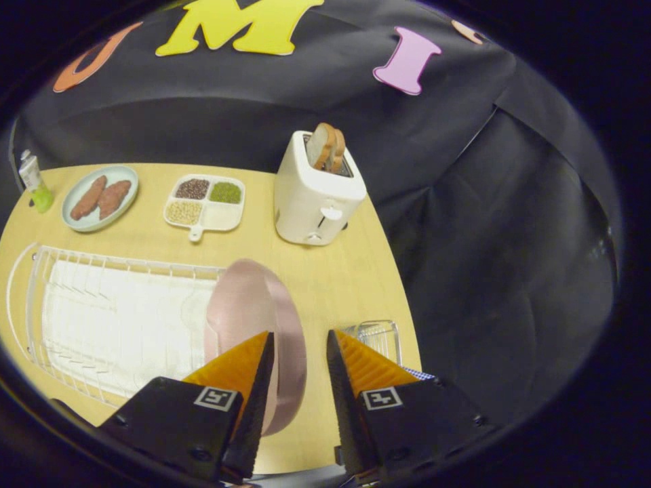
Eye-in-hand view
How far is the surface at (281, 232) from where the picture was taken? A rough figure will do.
43 cm

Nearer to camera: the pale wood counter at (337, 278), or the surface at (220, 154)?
the pale wood counter at (337, 278)

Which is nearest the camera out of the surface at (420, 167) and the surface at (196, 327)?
the surface at (196, 327)

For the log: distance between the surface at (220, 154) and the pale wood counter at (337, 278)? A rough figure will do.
49 cm

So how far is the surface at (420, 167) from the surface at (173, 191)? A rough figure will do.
79 cm

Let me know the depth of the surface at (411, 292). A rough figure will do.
88 cm

